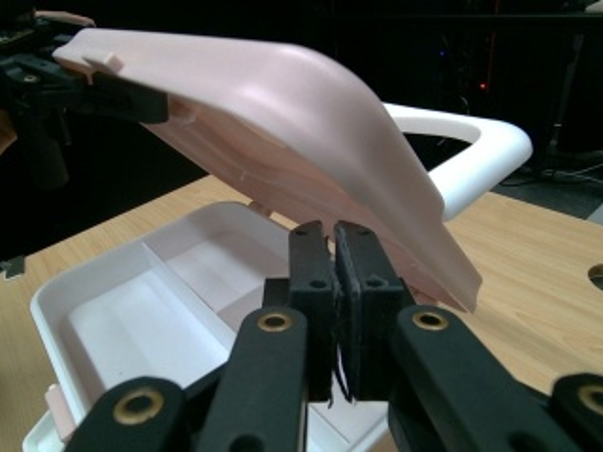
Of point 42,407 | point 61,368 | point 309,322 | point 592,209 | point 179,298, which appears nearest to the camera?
point 309,322

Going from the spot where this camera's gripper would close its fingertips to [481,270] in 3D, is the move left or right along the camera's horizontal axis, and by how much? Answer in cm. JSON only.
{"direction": "right", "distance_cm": 17.5}

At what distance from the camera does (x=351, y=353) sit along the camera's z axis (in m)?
0.079

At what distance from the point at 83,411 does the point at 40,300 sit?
0.104 meters

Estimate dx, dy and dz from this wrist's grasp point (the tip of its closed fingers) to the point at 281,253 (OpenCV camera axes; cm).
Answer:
(-2.1, 1.3, 18.4)

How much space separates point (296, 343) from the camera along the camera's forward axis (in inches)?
2.47

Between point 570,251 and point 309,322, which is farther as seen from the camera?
point 570,251

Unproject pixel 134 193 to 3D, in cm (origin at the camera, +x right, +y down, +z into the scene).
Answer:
(-47.7, -9.5, 116.2)

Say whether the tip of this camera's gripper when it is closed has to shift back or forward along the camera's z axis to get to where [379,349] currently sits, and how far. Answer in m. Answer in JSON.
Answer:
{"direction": "back", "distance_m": 0.036}

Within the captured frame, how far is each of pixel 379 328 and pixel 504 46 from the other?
217.6 cm

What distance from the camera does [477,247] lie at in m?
0.448

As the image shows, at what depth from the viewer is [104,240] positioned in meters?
0.551

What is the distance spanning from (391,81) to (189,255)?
63.51 inches

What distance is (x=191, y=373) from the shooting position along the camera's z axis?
22.2cm

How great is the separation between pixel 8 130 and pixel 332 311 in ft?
1.008

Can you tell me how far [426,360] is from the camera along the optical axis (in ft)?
0.192

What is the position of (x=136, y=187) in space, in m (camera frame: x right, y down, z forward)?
(-0.471, -0.111, 1.161)

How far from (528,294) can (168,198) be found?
497 millimetres

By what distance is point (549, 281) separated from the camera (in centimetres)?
39.3

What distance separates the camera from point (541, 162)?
1869mm

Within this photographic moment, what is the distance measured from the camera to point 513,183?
1.812 m

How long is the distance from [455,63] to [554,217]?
1.671 metres

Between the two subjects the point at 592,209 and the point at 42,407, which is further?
the point at 592,209

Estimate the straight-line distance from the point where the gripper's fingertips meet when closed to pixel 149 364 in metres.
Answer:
0.166

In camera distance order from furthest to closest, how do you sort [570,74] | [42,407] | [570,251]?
[570,74] → [570,251] → [42,407]

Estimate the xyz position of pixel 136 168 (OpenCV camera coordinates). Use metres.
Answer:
(-0.466, -0.163, 1.148)

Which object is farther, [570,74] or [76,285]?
[570,74]
